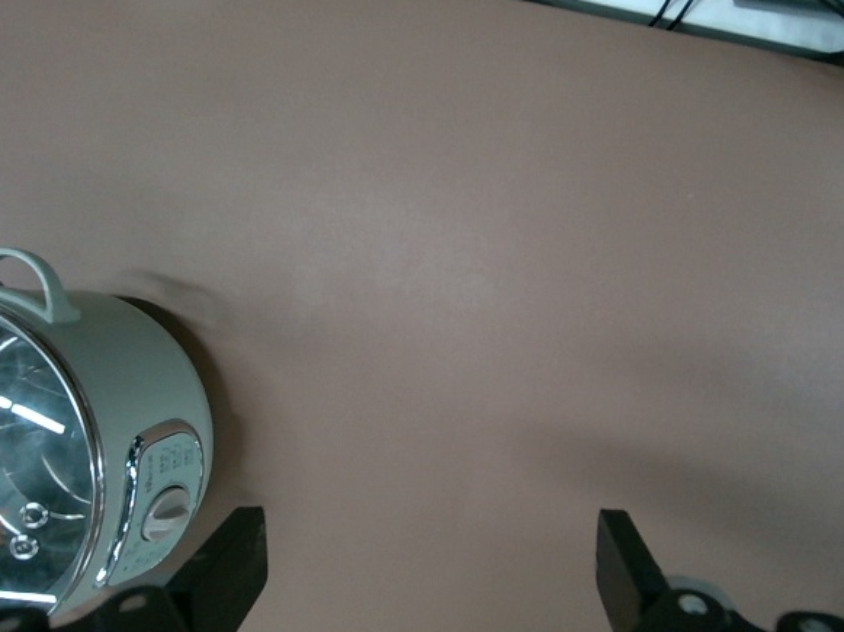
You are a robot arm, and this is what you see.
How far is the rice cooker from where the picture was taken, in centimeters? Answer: 36.4
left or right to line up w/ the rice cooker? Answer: left
